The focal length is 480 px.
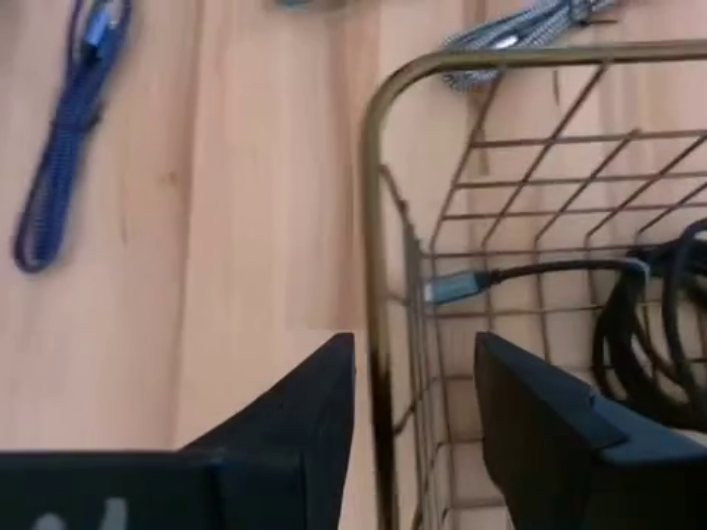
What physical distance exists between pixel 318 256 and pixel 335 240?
0.01 m

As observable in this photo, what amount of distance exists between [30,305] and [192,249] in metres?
0.08

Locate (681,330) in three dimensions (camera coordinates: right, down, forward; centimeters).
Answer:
(15.2, 3.0, 21.4)

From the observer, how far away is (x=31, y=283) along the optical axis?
22.8 centimetres

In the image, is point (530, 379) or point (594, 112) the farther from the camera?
point (594, 112)

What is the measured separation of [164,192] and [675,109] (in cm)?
25.5

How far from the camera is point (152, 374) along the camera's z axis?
220 millimetres

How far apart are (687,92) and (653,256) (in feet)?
0.30

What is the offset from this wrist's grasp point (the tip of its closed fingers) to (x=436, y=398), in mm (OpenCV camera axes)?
(22, 40, 105)

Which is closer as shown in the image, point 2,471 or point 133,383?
point 2,471

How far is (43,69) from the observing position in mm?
245

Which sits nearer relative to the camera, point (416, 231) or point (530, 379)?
point (530, 379)

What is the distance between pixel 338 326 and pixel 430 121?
10.9cm

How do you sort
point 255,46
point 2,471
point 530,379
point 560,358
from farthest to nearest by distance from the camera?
point 255,46 → point 560,358 → point 530,379 → point 2,471

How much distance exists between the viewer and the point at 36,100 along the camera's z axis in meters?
0.24

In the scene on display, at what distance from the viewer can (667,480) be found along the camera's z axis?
4.7 centimetres

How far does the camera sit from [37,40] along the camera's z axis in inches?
9.74

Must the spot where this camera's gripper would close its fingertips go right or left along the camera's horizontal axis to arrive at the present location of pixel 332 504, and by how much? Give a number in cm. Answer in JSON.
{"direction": "left", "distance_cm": 1.9}

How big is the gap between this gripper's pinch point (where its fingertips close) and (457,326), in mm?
115

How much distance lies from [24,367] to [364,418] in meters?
0.16

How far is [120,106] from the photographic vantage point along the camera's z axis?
24.1 centimetres

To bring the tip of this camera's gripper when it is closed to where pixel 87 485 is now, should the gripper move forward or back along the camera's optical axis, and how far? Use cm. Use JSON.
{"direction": "back", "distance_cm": 7.2}

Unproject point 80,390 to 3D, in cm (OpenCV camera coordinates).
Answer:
(-12.3, 5.7, 22.0)

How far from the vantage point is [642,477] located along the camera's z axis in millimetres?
50

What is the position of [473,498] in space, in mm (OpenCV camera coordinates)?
(53, 102, 206)

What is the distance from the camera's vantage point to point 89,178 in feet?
0.77

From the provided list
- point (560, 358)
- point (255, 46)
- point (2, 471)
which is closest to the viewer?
point (2, 471)
